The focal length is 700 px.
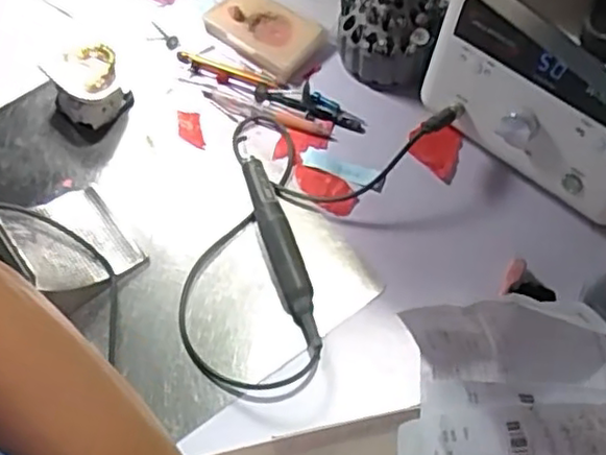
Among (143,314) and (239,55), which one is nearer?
(143,314)

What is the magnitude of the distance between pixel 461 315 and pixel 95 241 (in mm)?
357

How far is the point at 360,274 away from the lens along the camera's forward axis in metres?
0.631

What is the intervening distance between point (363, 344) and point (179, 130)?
0.289 meters

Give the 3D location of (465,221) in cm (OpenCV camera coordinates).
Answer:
(14.7, -0.5, 64.2)

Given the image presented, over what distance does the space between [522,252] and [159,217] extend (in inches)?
13.91

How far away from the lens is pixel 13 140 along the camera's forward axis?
0.708m

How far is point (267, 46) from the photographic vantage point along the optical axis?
0.747 m

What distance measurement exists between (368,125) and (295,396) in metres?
0.278

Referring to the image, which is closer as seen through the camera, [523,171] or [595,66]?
[595,66]

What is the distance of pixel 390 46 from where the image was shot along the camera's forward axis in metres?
0.680

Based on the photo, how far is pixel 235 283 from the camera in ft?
2.016

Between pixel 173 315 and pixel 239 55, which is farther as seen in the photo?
pixel 239 55

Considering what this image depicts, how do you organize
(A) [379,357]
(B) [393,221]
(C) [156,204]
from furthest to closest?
(C) [156,204], (B) [393,221], (A) [379,357]

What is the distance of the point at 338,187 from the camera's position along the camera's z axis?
0.664 metres

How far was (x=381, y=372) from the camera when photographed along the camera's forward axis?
584mm

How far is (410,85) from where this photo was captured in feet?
2.335

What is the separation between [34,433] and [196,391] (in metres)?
0.280

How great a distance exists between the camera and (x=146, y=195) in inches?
28.13

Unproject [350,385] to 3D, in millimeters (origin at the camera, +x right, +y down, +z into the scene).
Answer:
(40, 132, 584)

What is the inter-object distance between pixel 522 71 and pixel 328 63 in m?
0.220

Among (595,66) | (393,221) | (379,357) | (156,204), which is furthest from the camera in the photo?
(156,204)

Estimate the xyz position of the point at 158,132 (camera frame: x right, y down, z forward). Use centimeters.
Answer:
(-14.7, -9.6, 71.1)
